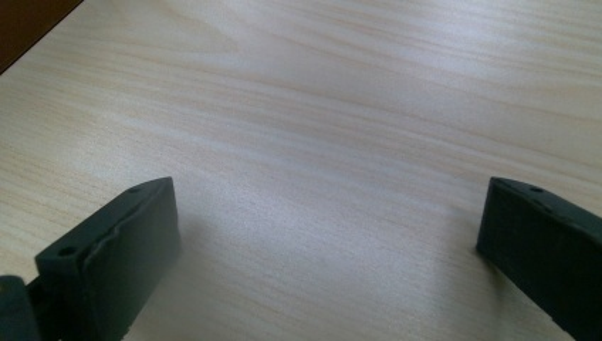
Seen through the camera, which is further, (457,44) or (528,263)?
(457,44)

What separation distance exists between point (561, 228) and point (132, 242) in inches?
3.43

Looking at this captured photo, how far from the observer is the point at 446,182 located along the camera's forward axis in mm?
106

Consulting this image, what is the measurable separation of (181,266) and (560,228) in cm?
9.6

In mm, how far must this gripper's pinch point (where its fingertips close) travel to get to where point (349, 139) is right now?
22

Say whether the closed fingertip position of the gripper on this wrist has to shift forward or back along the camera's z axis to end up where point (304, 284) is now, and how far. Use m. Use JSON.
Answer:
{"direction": "back", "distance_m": 0.021}

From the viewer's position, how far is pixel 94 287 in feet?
0.168

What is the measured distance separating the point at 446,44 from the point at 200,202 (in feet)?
0.399

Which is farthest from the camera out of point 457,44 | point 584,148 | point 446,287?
point 457,44

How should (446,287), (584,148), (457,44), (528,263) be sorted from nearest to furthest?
(528,263), (446,287), (584,148), (457,44)

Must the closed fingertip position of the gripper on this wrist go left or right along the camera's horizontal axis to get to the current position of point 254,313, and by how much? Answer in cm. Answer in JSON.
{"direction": "left", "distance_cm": 2.2}

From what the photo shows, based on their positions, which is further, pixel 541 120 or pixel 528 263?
pixel 541 120

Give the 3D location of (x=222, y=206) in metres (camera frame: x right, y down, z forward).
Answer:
(-0.026, 0.012, 0.102)

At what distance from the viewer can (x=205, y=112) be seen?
0.118 meters

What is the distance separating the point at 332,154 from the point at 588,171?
0.295 ft

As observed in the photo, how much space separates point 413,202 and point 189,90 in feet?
0.312

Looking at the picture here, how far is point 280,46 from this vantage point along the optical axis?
0.134m

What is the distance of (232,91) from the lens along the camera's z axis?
12.3 centimetres

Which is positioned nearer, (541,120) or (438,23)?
(541,120)

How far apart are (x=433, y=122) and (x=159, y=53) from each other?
11.7cm

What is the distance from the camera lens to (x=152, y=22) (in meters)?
0.140

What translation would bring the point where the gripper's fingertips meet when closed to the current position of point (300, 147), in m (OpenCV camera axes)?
(-0.009, -0.017, 0.000)

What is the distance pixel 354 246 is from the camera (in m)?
0.097

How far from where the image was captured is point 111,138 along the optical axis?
11.3 cm

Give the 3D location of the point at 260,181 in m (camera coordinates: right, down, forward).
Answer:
(-0.013, 0.003, 0.106)

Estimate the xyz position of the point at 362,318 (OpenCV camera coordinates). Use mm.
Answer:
(18, 42, 88)

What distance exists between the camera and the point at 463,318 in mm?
88
